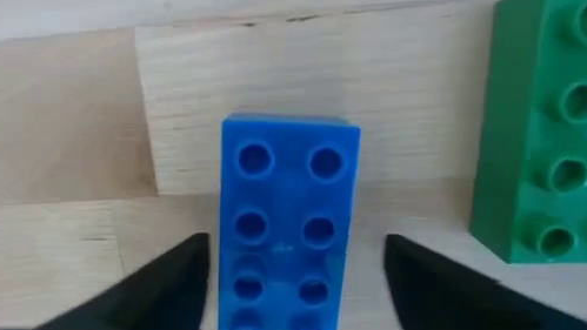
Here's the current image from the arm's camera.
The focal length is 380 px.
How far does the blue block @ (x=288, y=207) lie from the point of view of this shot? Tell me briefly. Estimated at 8.8 cm.
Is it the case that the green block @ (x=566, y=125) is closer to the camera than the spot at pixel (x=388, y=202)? Yes.
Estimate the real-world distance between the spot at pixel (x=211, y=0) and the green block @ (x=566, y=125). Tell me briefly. 8.9 cm
